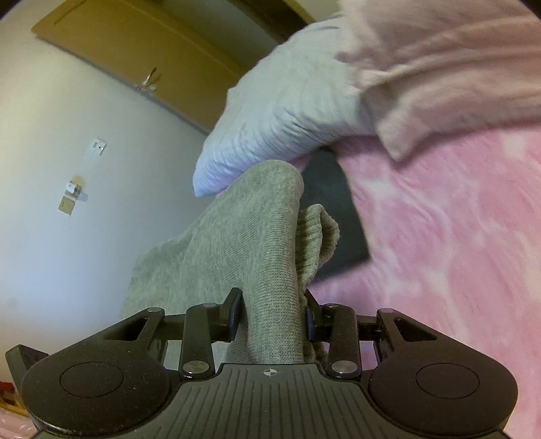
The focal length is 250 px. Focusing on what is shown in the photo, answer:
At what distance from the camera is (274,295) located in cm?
10.1

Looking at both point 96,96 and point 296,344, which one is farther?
point 96,96

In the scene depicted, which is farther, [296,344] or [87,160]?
[87,160]

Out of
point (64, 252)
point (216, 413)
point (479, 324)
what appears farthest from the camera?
point (64, 252)

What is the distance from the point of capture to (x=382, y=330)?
0.08 metres

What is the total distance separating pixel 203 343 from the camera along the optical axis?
0.225 feet

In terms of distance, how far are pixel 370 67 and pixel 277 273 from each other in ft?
1.04

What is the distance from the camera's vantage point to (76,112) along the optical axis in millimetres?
1037

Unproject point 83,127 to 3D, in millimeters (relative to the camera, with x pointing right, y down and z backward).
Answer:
(-1144, -635, -1083)

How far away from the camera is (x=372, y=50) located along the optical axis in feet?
0.80

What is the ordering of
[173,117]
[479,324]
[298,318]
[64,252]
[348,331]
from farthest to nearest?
1. [173,117]
2. [64,252]
3. [479,324]
4. [298,318]
5. [348,331]

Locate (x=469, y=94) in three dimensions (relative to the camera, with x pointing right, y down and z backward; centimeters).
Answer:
(24.3, -17.3, -20.5)

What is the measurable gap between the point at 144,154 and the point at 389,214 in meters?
1.55

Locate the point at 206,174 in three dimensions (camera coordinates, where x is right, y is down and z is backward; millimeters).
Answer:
(-218, -189, -777)

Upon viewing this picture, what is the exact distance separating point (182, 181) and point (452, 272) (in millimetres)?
1652

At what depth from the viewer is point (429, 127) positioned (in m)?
0.25

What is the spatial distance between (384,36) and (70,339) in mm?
1696

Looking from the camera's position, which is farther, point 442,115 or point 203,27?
point 203,27

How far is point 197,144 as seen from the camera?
171.0 cm

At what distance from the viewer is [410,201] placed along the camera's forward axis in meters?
0.30

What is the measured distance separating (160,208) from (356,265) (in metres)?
1.43

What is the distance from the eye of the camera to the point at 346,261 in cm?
33.6

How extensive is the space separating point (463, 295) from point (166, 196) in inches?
63.40
